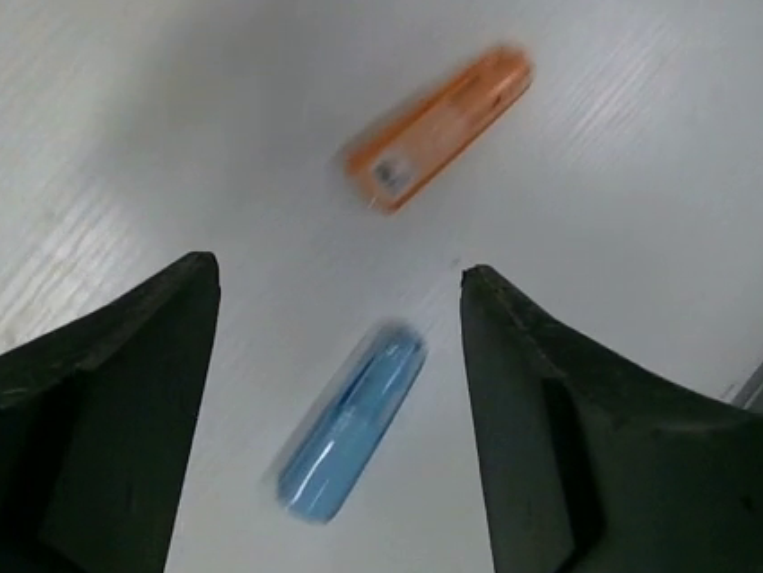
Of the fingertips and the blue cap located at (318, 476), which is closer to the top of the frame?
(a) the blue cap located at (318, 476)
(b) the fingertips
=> (b) the fingertips
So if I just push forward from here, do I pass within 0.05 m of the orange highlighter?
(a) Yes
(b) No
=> (b) No
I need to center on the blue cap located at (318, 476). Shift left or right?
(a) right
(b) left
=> (b) left
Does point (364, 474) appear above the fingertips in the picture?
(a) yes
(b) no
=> (b) no
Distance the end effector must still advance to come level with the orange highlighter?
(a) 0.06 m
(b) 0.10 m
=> (b) 0.10 m
